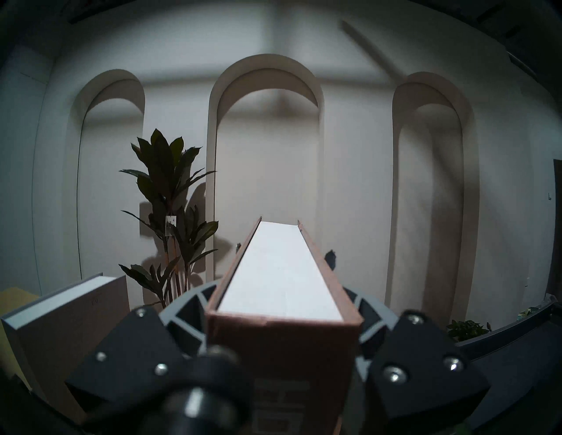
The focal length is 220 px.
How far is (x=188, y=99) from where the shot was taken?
4.592 feet

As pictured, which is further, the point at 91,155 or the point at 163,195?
the point at 91,155

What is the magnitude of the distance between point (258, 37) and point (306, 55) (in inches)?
14.87

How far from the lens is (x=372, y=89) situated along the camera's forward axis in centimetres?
139.3

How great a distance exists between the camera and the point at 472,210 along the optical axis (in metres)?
1.507

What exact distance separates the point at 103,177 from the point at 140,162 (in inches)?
14.94

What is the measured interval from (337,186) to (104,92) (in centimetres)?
214.2

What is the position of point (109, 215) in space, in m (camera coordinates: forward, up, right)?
(1.619, 0.026, -1.400)

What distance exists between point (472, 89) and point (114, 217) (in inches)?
124.38

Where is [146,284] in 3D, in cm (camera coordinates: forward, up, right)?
(123.5, -40.3, -81.0)

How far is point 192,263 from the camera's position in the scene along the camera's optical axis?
1414mm

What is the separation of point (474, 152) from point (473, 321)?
1417mm

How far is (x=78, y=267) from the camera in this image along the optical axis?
1.626 metres

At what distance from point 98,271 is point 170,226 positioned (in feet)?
3.462

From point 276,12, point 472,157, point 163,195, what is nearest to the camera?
point 163,195

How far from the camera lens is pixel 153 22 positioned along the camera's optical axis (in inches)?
53.47

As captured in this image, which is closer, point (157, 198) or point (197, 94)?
point (157, 198)

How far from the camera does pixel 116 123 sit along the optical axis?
5.189ft

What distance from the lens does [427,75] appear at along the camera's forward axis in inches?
55.78

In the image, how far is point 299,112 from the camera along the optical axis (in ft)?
5.213

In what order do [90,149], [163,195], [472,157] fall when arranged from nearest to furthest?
[163,195]
[472,157]
[90,149]

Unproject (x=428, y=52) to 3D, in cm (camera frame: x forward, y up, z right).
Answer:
(137.0, 133.3, 120.0)

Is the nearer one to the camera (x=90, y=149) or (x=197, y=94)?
(x=197, y=94)
